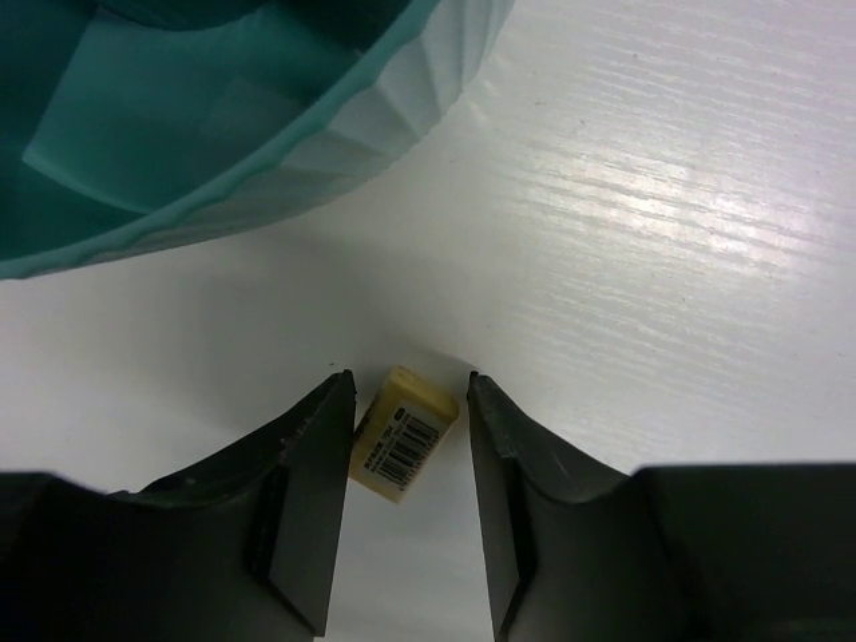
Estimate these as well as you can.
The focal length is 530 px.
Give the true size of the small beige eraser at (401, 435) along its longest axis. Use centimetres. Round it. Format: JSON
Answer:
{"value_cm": 3}
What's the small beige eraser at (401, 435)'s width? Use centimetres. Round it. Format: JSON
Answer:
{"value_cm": 2}
